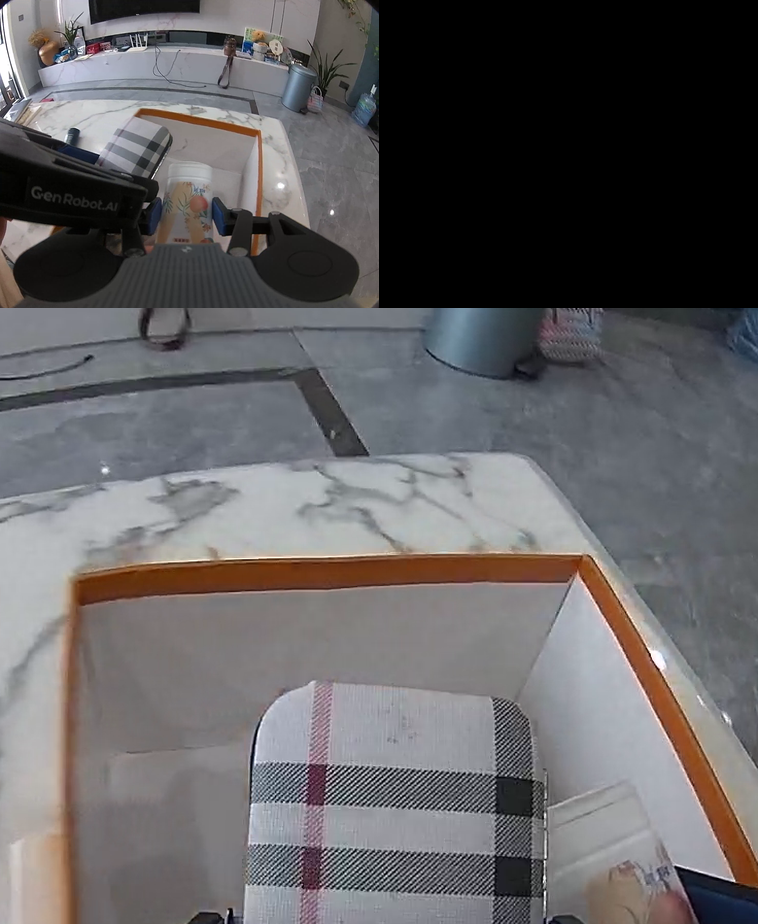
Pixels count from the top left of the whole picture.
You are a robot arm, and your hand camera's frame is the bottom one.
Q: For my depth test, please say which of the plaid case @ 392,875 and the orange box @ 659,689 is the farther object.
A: The orange box
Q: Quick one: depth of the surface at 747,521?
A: 140.6 centimeters
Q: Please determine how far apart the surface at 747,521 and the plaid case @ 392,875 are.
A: 149.1 centimeters
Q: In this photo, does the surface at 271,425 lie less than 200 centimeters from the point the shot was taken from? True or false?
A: True
